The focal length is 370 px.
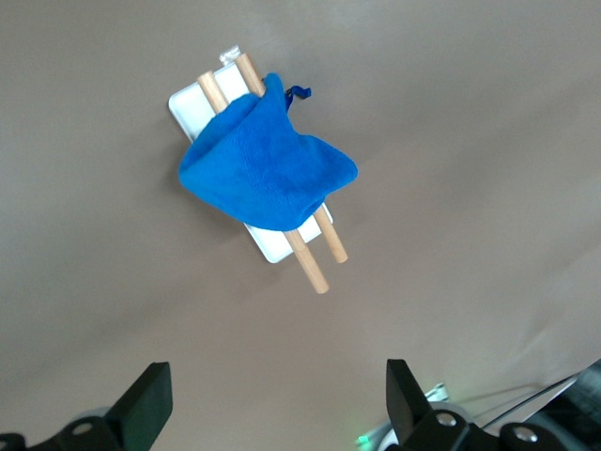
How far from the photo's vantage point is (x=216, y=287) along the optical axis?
48.3cm

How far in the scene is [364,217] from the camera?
1.739 feet

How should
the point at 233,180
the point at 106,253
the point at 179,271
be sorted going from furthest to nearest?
the point at 179,271, the point at 106,253, the point at 233,180

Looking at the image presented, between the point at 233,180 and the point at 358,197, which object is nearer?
the point at 233,180

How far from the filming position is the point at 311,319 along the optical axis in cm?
54.7

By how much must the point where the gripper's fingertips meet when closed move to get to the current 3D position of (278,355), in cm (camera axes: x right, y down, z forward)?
(-2.7, 12.6, 38.0)

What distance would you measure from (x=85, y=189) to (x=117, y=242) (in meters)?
0.070

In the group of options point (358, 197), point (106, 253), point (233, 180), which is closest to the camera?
point (233, 180)

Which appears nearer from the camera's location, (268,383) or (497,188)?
(268,383)

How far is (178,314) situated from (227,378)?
0.127 metres

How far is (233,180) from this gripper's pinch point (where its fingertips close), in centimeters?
19.7

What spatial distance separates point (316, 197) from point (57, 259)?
1.003ft

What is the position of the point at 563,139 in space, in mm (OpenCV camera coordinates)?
(448, -155, 620)

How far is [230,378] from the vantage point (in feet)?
1.729

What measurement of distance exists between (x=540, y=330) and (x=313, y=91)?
2.201 feet

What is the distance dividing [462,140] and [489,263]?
23.2 centimetres

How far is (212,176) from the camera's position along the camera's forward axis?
330 millimetres

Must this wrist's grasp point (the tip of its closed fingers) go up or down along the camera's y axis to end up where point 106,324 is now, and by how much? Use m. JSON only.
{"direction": "down", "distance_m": 0.055}

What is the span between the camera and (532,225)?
0.650m

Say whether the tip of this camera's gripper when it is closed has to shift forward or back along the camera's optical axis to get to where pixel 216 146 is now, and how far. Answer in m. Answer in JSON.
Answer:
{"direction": "forward", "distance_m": 0.145}

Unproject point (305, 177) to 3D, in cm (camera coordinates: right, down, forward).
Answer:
(0.2, -5.0, 34.8)

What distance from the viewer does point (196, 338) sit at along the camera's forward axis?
49.3 cm

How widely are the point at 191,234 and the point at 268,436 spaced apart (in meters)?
0.357

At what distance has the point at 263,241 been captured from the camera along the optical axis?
1.578 ft

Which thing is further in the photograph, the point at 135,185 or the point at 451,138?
the point at 451,138

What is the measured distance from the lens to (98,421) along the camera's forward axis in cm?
10.7

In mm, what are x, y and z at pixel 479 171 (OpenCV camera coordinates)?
(281, -93, 578)
